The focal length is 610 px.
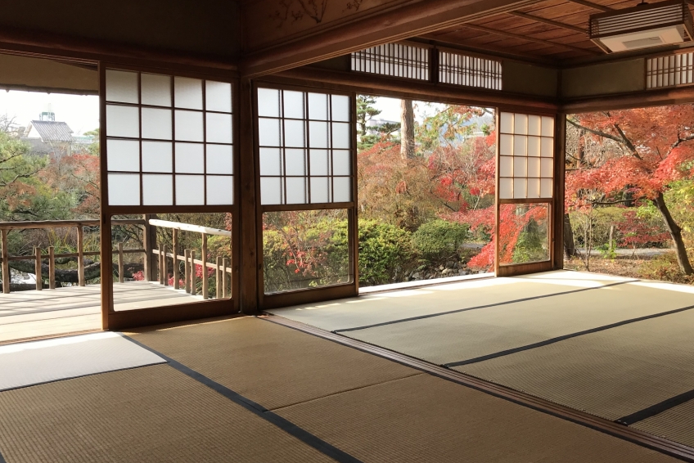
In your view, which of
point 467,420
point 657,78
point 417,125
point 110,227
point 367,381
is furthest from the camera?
point 417,125

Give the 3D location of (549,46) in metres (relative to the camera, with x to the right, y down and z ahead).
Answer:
(2.19, -2.01, 6.63)

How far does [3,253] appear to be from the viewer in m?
6.63

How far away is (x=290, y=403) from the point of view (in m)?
2.90

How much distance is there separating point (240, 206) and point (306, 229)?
357 centimetres

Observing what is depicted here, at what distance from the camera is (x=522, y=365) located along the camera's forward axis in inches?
139

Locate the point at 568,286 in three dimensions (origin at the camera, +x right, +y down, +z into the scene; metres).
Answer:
(2.29, 0.57, 6.34)

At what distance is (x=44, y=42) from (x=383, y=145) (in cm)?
696

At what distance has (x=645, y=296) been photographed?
5.72 meters

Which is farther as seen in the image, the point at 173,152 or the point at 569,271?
the point at 569,271

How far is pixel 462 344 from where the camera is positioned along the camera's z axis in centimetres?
399

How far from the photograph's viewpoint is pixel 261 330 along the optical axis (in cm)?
442

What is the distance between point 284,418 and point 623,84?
5921mm

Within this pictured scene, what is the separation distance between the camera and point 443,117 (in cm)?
1102

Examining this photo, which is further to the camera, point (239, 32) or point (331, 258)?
point (331, 258)

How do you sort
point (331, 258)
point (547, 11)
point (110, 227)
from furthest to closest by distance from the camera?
1. point (331, 258)
2. point (547, 11)
3. point (110, 227)

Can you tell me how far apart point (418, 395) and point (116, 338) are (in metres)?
2.25

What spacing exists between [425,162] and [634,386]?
7.54 m

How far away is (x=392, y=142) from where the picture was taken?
1074 centimetres

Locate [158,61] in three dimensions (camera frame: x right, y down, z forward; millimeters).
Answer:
(-1397, -1257, 4537)

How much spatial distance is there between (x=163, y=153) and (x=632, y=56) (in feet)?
17.0

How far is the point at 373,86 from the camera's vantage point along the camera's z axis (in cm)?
582
